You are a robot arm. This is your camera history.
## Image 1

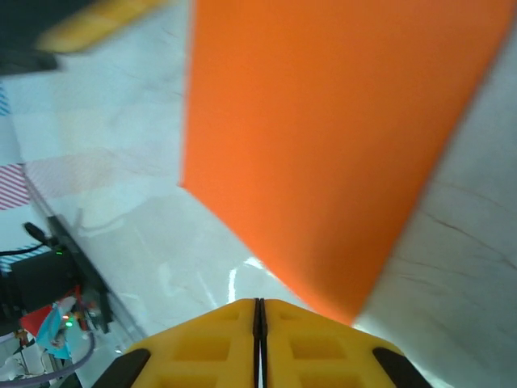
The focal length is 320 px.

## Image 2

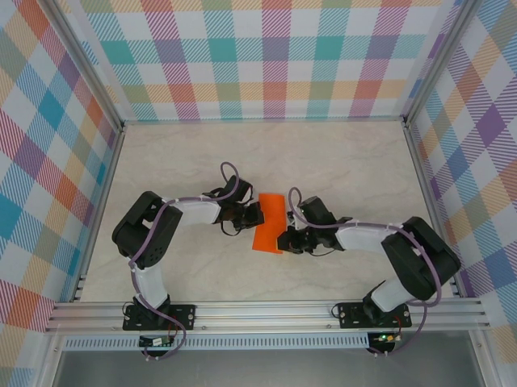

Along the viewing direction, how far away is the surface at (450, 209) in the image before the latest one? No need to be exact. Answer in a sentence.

The surface at (450, 209) in the image before the latest one sits about 7 centimetres away.

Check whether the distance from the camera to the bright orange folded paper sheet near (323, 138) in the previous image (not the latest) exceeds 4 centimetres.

yes

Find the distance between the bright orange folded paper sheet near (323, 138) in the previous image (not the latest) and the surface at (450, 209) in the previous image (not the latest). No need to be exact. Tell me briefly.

Looks like 4 centimetres.

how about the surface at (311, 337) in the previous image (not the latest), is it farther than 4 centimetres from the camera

yes

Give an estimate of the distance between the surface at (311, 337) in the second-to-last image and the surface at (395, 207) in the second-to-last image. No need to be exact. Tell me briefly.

Somewhere around 4 centimetres.

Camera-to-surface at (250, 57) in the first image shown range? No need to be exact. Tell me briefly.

Roughly 10 centimetres from the viewpoint.

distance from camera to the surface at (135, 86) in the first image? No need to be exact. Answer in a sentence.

The surface at (135, 86) in the first image sits about 16 centimetres away.

